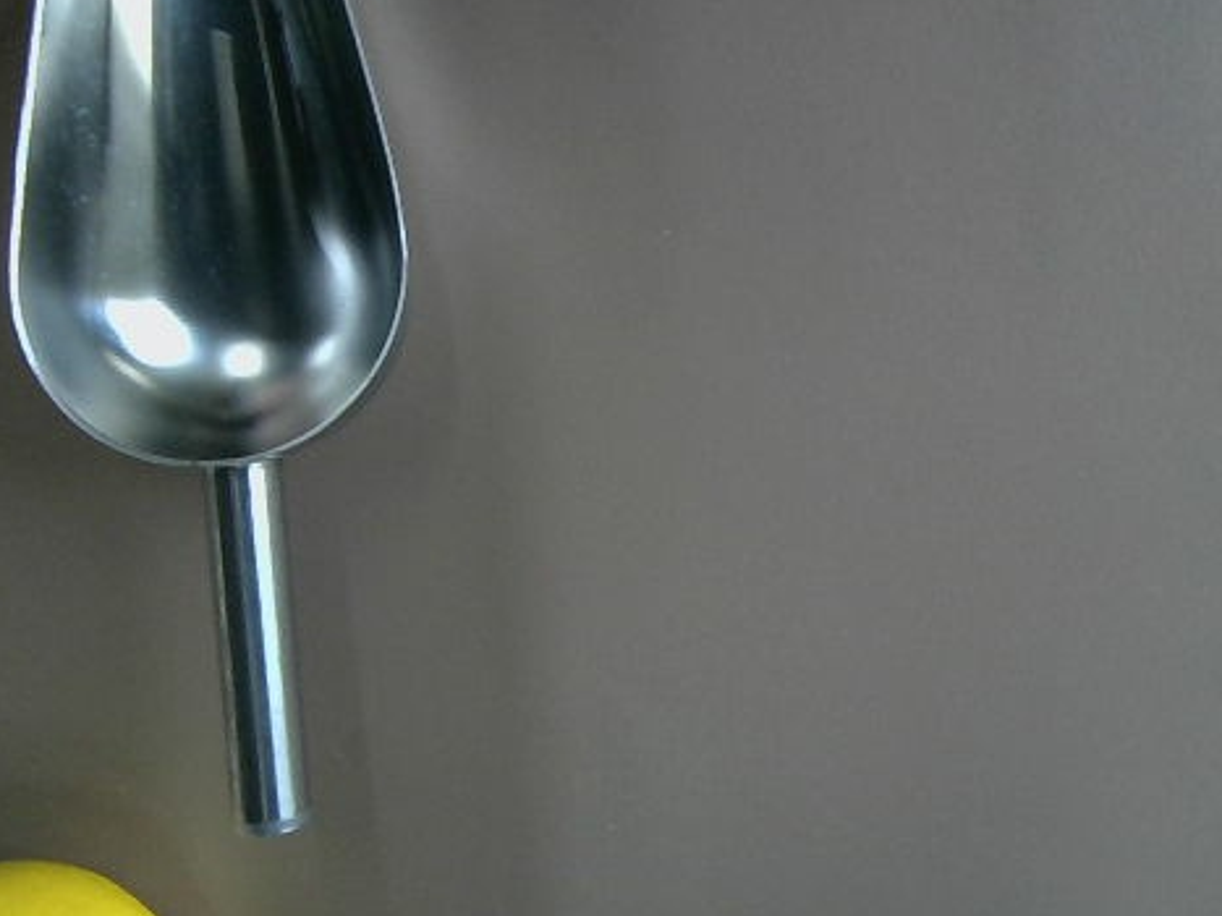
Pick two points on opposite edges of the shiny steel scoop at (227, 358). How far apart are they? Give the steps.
Physical size ≈ 8.7 cm
Edges: (24, 358), (385, 358)
Size in the image = 385 − 24 = 361 px
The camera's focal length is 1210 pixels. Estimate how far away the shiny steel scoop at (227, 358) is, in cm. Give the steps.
Distance from the camera = focal length × physical size / size in the image = 1210 × 8.7 / 361 = 29.2 cm
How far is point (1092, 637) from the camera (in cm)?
35.8
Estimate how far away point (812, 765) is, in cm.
36.6
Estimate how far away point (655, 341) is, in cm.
33.9
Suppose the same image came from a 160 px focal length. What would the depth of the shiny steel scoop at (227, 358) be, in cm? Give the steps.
Distance from the camera = focal length × physical size / size in the image = 160 × 8.7 / 361 = 3.9 cm
